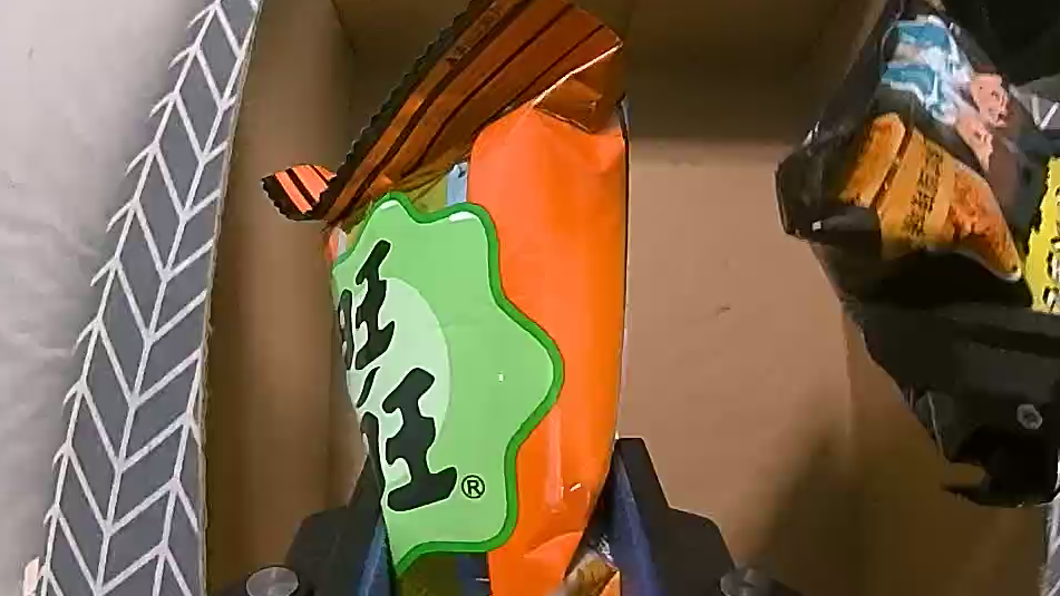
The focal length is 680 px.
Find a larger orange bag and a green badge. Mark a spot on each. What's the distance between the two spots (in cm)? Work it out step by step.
Larger orange bag: at (473, 215), depth ≈ 9.4 cm
Green badge: at (454, 375), depth ≈ 9.0 cm
Difference across the image ≈ 2.2 cm
Depth difference = 9.4 - 9.0 = 0.4 cm
Total distance = sqrt(difference across the image^2 + depth difference^2) = sqrt(2.2^2 + 0.4^2) = 2.2 cm
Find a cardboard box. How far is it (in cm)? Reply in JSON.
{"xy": [745, 3], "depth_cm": 25.4}
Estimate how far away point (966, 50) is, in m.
0.11
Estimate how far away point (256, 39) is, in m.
0.19
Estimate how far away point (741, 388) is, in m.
0.27
